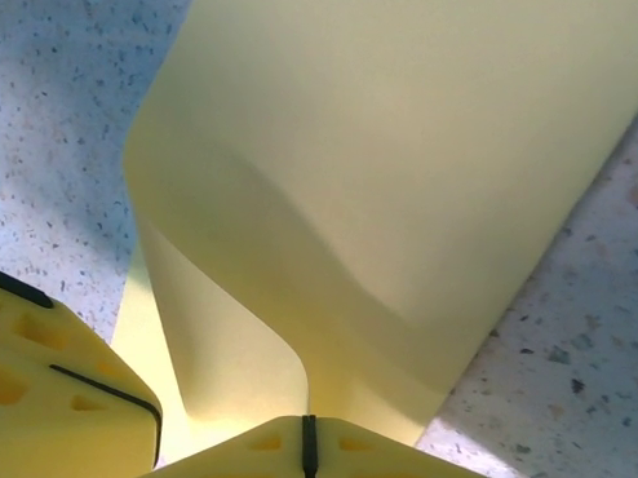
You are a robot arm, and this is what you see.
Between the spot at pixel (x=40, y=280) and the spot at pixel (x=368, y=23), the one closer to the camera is the spot at pixel (x=368, y=23).
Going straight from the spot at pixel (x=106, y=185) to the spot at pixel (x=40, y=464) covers 96 mm.
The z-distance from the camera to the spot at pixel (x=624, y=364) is 81 mm.
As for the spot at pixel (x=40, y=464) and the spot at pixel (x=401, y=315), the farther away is the spot at pixel (x=401, y=315).
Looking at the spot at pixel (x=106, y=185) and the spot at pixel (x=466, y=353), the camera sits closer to the spot at pixel (x=466, y=353).
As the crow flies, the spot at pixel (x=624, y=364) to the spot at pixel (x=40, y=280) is 185 mm.
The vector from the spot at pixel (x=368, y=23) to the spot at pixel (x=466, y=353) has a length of 65 mm.
